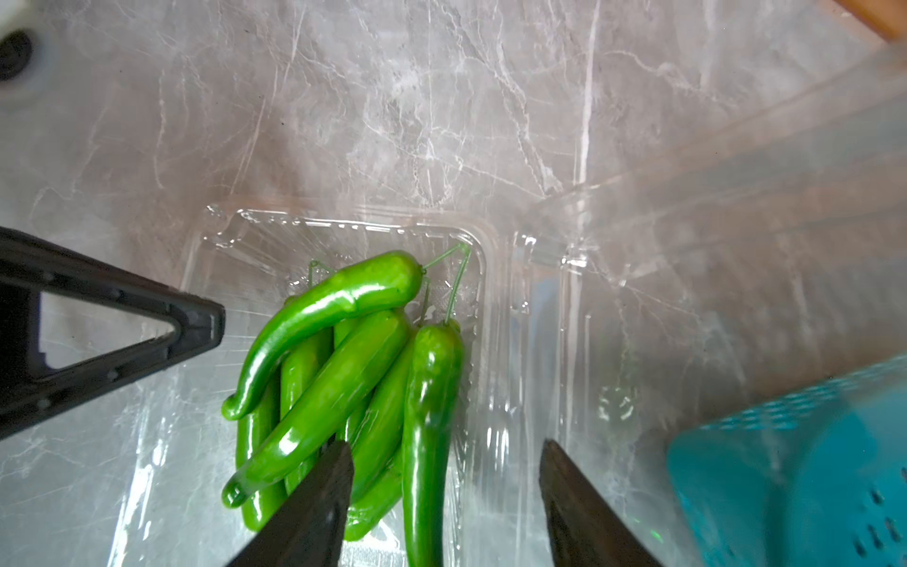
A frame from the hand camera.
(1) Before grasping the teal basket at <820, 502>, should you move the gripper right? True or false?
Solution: true
